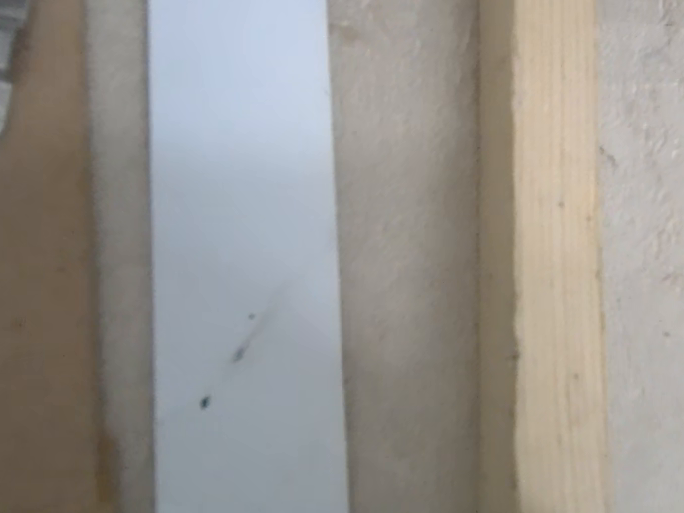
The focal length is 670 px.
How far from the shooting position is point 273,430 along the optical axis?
0.344 ft

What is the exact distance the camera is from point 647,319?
11.0 centimetres

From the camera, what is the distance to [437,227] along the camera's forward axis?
0.362 ft

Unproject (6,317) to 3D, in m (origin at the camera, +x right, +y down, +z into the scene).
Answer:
(-0.041, 0.007, 0.105)

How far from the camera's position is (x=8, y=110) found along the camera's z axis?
108 millimetres

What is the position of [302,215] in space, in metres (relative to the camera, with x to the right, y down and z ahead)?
(-0.005, -0.006, 0.109)

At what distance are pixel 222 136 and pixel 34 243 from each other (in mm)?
27

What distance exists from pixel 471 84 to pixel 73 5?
0.058m

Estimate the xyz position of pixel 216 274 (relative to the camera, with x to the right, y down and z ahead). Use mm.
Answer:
(-16, 2, 108)

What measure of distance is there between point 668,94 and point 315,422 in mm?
83

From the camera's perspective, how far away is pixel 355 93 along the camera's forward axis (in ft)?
0.369

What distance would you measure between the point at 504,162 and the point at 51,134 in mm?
62

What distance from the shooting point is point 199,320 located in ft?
0.350

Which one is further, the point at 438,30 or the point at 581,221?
the point at 438,30

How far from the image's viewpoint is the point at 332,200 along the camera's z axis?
110 mm

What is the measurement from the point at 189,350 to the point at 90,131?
32 mm

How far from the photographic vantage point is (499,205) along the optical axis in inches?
3.93

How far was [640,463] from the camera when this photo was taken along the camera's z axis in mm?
106

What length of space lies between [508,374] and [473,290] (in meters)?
0.020
